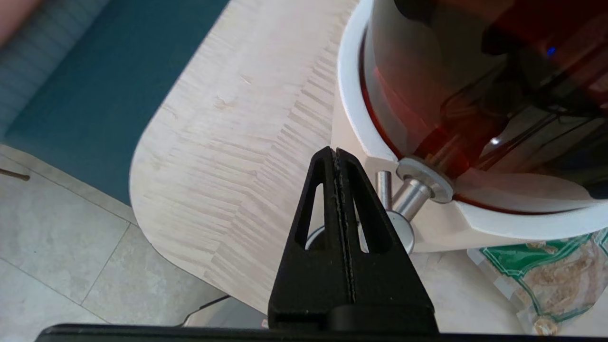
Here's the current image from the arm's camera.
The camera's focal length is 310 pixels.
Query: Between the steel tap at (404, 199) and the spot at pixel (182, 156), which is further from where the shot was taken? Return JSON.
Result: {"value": "spot at pixel (182, 156)"}
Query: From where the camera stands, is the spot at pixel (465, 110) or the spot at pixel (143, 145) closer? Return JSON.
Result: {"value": "spot at pixel (465, 110)"}
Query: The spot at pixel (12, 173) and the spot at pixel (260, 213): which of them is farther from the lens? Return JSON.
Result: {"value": "spot at pixel (12, 173)"}
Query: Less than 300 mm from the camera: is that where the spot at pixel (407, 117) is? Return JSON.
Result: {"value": true}
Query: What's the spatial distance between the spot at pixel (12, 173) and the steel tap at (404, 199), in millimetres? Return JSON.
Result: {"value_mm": 1707}
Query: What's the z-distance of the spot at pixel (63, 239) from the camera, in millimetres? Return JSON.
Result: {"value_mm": 1196}
